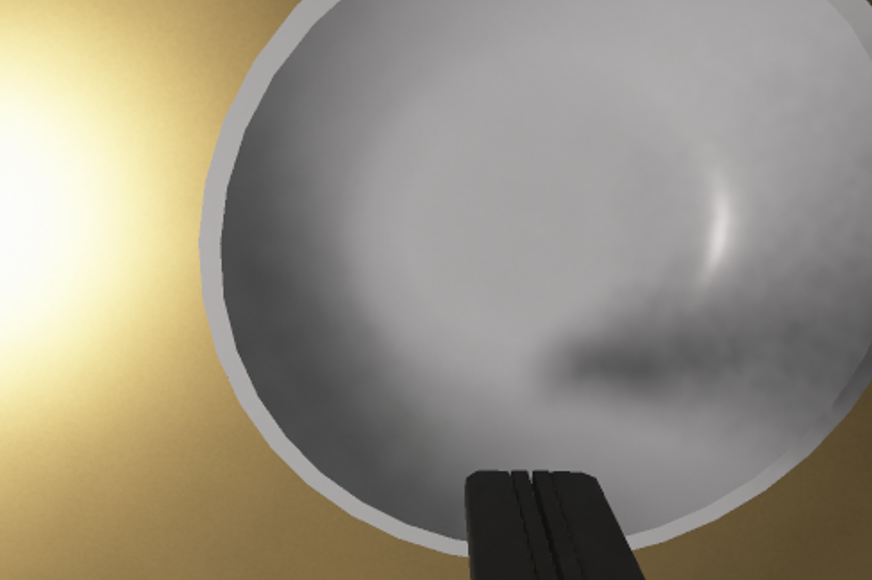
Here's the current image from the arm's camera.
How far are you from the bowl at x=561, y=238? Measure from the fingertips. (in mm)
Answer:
39
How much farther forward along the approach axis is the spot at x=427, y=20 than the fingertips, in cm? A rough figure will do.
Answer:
2
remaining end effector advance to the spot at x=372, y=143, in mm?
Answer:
25
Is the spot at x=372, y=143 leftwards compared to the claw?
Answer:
Yes
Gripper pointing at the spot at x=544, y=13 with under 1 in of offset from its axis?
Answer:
No
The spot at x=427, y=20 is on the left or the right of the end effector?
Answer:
left
